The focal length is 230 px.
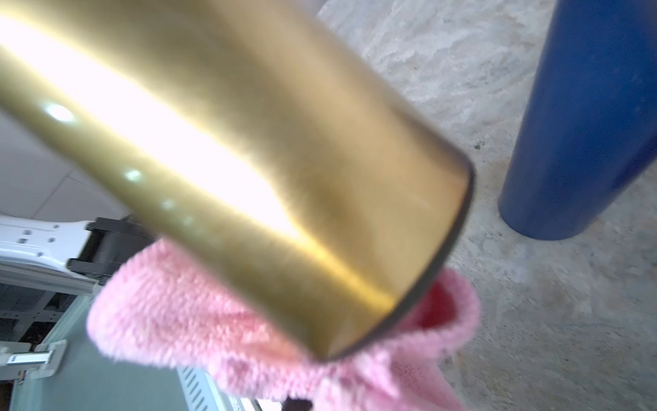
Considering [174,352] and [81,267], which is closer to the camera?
[174,352]

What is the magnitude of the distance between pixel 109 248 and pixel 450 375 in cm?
38.6

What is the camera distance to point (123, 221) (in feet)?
0.97

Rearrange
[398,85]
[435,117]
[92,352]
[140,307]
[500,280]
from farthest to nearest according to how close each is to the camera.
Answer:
[92,352] → [398,85] → [435,117] → [500,280] → [140,307]

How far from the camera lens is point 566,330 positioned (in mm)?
177

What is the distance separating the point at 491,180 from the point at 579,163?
126 millimetres

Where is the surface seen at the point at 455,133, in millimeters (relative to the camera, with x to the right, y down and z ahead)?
(174, -100, 290)

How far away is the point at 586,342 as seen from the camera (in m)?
0.17

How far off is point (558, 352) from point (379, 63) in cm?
44.0

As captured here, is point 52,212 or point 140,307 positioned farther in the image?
point 52,212

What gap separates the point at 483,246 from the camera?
22.6 cm

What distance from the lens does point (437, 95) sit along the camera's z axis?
327mm

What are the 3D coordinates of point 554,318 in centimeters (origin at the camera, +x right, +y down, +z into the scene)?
(18.9, 7.4, 18.3)

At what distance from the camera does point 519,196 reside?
0.600 feet

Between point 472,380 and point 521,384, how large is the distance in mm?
33

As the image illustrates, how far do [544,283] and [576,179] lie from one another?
3.90 inches

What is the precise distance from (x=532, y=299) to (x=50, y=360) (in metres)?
0.86

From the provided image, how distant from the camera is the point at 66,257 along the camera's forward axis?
0.26m

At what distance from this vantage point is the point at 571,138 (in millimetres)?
120

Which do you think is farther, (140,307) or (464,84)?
(464,84)

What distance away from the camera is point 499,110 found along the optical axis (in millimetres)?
275

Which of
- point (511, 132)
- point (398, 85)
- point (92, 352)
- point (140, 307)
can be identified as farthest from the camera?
point (92, 352)

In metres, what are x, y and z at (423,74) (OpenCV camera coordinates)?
(0.164, -0.209, 0.358)
